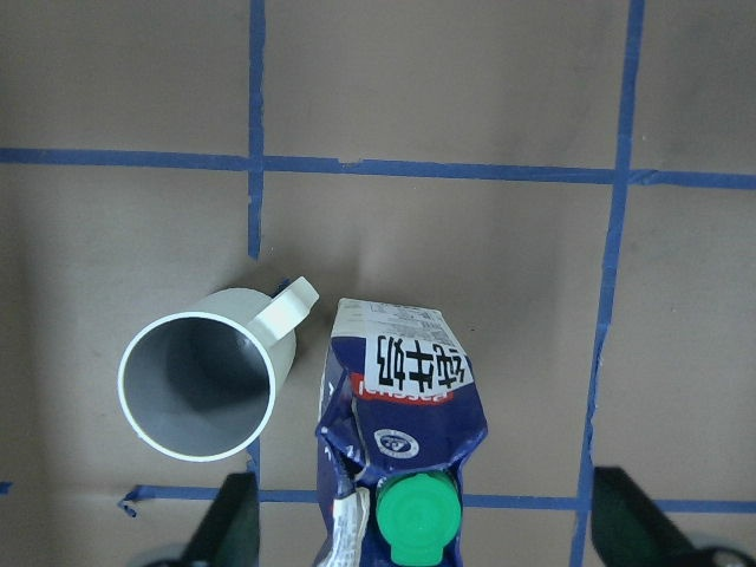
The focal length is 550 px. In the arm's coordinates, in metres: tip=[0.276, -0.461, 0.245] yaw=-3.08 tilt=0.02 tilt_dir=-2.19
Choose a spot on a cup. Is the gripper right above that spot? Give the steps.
Cup: pixel (203, 372)
Spot straight below the gripper: (407, 408)
Gap right in the image ≈ -0.133 m
Gap up in the image ≈ -0.023 m (as if seen from straight overhead; perspective puts the point's pixel above the landing spot)
Image right, in the arm's axes = (cos(yaw), sin(yaw)) = (cos(-3.08), sin(-3.08)) = (-0.998, -0.062)
Image up, in the arm's axes = (-sin(yaw), cos(yaw)) = (0.062, -0.998)
Move = gap right * image right + gap up * image up = -0.133 * (-0.998, -0.062) + (-0.023) * (0.062, -0.998) = (0.131, 0.031) m
New position = tip + move = (0.276, -0.461) + (0.131, 0.031) = (0.407, -0.430) m
Distance to move = sqrt(0.131^2 + 0.031^2) = 0.135 m
Lined up (within 0.02 m)? 0.135 >= 0.02, so no
